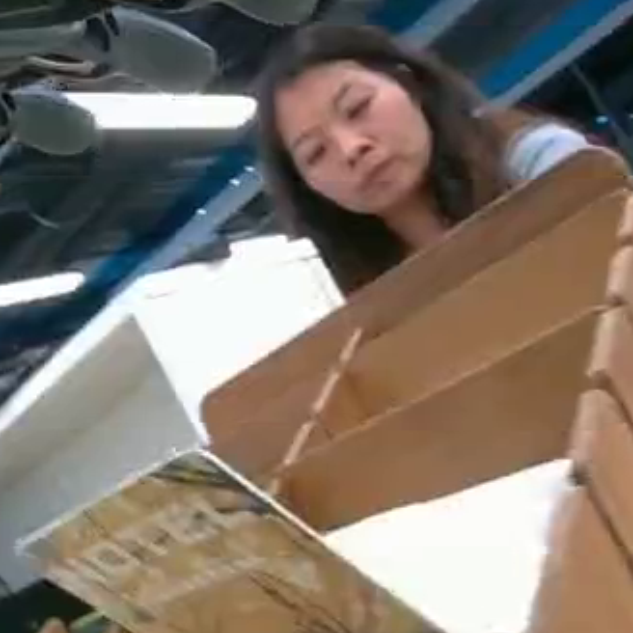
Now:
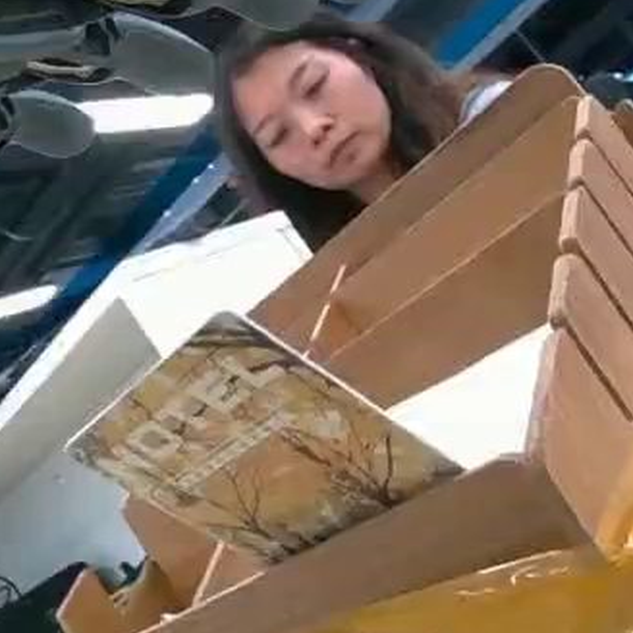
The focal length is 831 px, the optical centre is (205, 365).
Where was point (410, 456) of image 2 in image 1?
[392, 617]
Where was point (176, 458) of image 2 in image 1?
[134, 579]
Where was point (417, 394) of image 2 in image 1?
[419, 504]
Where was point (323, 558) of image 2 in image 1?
out of view
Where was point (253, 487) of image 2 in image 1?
[215, 617]
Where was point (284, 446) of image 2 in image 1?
[252, 586]
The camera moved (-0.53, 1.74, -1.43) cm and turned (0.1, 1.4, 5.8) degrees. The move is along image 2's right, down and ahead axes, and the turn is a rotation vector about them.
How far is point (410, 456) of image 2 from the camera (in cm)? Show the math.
Same point in image 1: (392, 617)
Lens distortion: small
Without the rotation = (392, 617) rotated by (-0.1, -1.4, -5.8) degrees = (395, 598)
Disparity in y = 598 - 456 = 142 px
Pixels from centre = 598 - 365 = 233 px
Depth = (focal length * move down - pixels from centre * move ahead) / disparity = (831 * 1.74 - 233 * (-1.43)) / 142 = (1445.94 - (-333.19)) / 142 = 1779.13 / 142 = 12.5 cm
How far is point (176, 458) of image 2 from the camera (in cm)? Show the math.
Same point in image 1: (134, 579)
Lens distortion: small
Without the rotation = (134, 579) rotated by (-0.1, -1.4, -5.8) degrees = (136, 588)
Disparity in y = 588 - 458 = 130 px
Pixels from centre = 588 - 365 = 223 px
Depth = (focal length * move down - pixels from centre * move ahead) / disparity = (831 * 1.74 - 223 * (-1.43)) / 130 = (1445.94 - (-318.89)) / 130 = 1764.83 / 130 = 13.6 cm
